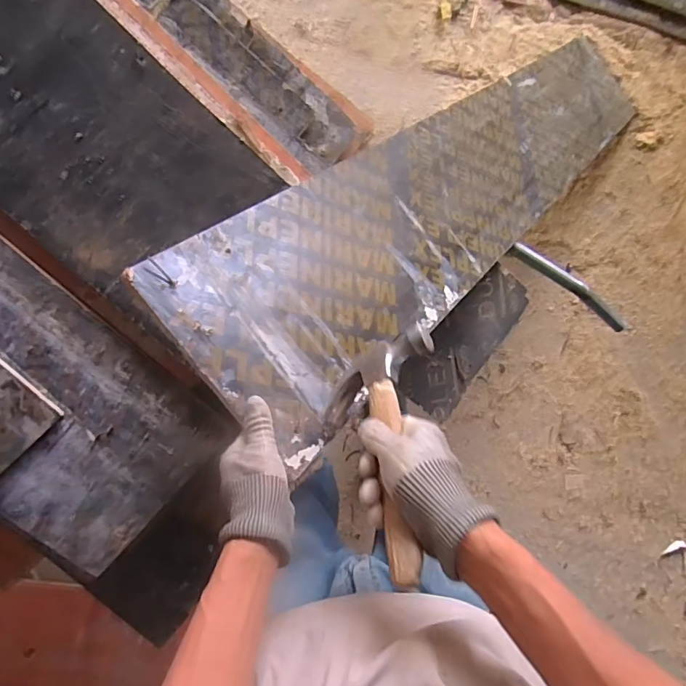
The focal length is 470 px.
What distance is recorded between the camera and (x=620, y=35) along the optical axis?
51.41 inches

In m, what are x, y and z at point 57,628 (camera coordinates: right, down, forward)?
(-0.727, 0.727, 1.211)

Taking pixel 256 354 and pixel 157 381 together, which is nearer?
pixel 256 354

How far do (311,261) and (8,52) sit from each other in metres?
0.452

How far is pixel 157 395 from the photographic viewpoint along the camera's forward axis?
0.680 metres

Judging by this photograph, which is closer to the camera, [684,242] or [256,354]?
[256,354]

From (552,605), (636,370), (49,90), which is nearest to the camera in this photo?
(552,605)

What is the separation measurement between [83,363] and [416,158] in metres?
0.591

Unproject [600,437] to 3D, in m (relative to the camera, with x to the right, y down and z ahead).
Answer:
(0.772, 0.282, 1.423)

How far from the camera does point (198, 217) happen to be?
0.647m

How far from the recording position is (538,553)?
1.353 meters

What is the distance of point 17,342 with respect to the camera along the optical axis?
0.637 meters

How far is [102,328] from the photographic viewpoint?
0.656m

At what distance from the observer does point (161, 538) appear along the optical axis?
2.711 ft

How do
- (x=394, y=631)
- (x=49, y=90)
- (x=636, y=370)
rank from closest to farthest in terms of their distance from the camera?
1. (x=394, y=631)
2. (x=49, y=90)
3. (x=636, y=370)

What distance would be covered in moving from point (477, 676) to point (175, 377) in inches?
20.09

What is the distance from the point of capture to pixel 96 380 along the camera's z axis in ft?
2.173

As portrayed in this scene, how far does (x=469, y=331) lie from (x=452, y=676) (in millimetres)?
581

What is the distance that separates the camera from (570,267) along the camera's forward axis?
1.368m

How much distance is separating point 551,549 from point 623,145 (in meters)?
1.173

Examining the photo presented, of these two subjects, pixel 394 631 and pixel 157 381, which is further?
pixel 157 381

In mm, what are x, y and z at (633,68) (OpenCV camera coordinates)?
(806, -761, 1318)

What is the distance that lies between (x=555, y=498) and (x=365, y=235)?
3.748ft
